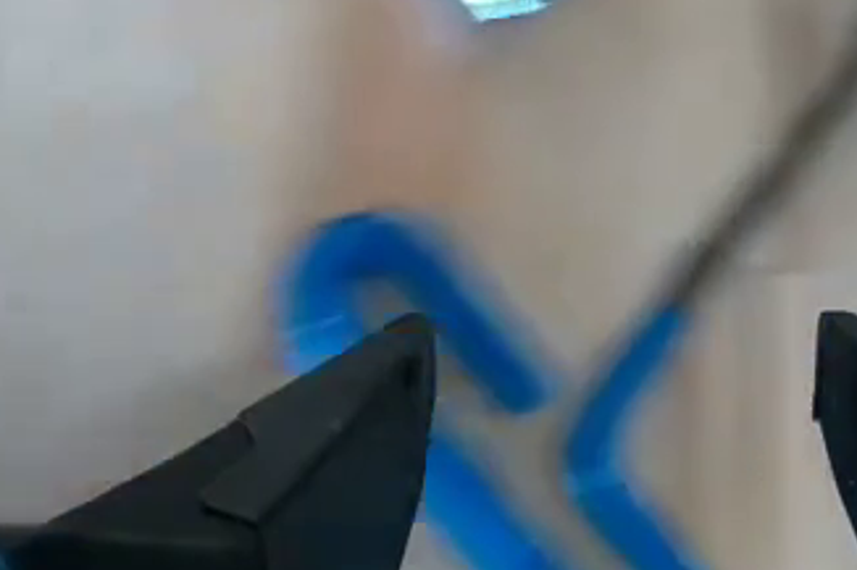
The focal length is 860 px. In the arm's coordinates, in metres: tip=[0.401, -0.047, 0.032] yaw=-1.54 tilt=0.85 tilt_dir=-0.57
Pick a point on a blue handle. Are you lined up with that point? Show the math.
Blue handle: pixel (485, 524)
Where the gripper would land if it went straight down: (490, 381)
Gap right in the image: about 0.000 m
Gap up in the image: about -0.022 m
Image right, in the arm's axes = (cos(yaw), sin(yaw)) = (cos(-1.54), sin(-1.54)) = (0.031, -1.000)
Image up, in the arm's axes = (-sin(yaw), cos(yaw)) = (1.000, 0.031)
Move = gap right * image right + gap up * image up = 0.000 * (0.031, -1.000) + (-0.022) * (1.000, 0.031) = (-0.022, -0.001) m
New position = tip + move = (0.401, -0.047) + (-0.022, -0.001) = (0.379, -0.048) m
Length of the move = sqrt((-0.022)^2 + (-0.001)^2) = 0.022 m
Lined up (within 0.02 m)? 0.022 >= 0.02, so no
